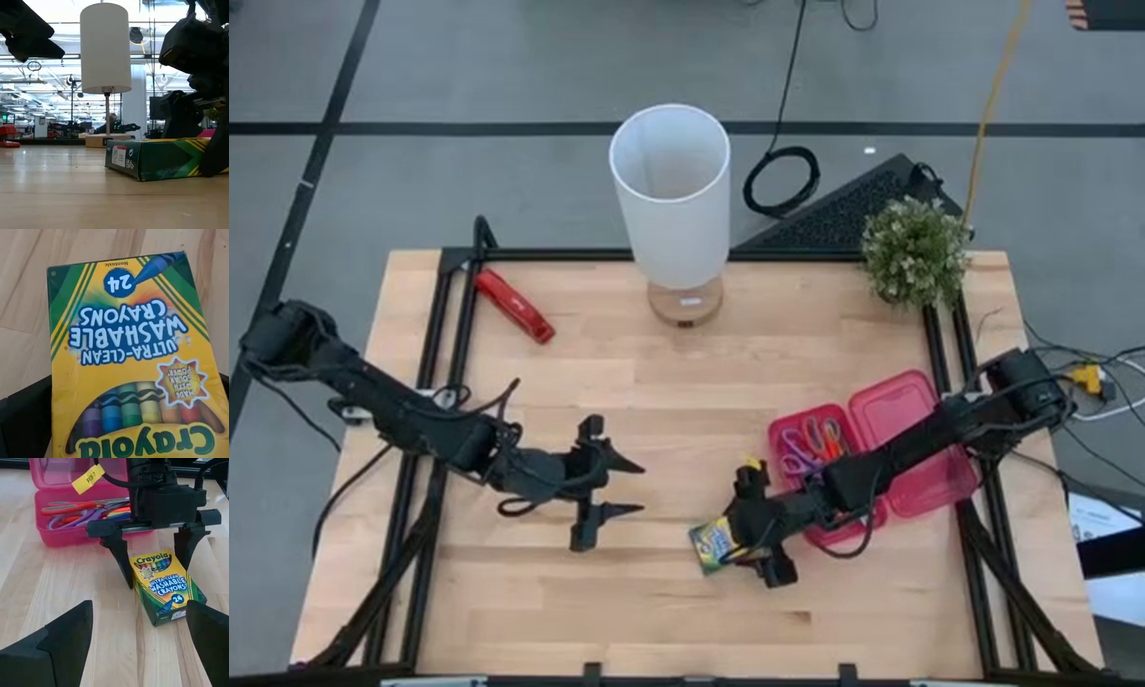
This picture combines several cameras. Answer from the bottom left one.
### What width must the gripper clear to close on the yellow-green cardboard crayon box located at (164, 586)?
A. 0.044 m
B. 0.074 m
B.

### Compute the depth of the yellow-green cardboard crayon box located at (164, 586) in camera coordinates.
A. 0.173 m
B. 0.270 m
B.

